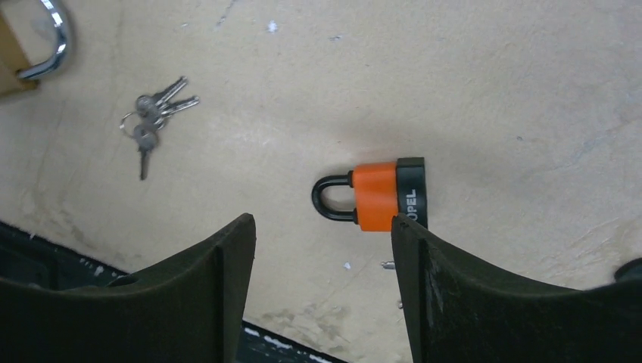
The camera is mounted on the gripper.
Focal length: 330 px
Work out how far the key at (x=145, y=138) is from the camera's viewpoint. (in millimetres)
224 millimetres
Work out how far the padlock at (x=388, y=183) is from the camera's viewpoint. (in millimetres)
187 millimetres
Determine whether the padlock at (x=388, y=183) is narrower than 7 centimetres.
yep
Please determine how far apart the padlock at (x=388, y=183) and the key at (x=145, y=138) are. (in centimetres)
16.6 centimetres
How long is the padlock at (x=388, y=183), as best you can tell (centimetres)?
7.2 centimetres
